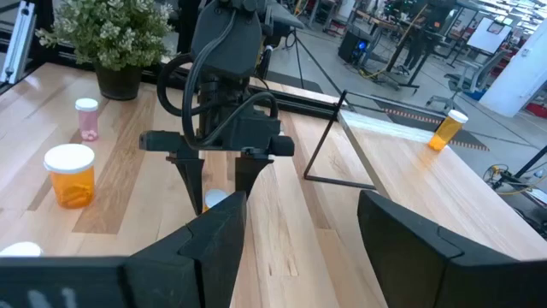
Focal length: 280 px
Question: Sweeping across the image from its left edge, which of the small orange bottle at pixel [456, 119] or the white cap at pixel [69, 158] would the gripper draw level with first?
Answer: the white cap

Question: Splitting the image with a vertical line between the white cap at pixel [69, 158] and the small orange bottle at pixel [456, 119], is the small orange bottle at pixel [456, 119] in the left or right part?
Answer: right

Question: Splitting the photo down the middle, which half would be safe to throw away if the pink bottle at pixel [86, 103] is needed, right or left?
Answer: right

Question: Sweeping a ruler's edge bottom-to-top across the picture, which object does it meet first, the pink bottle at pixel [86, 103] or the white cap at pixel [69, 158]?
Answer: the white cap

Question: Calling sorted(objects, key=lambda o: o.y) on pixel coordinates with y pointing down, which is last, the white cap at pixel [69, 158] or the pink bottle at pixel [86, 103]?
Answer: the white cap

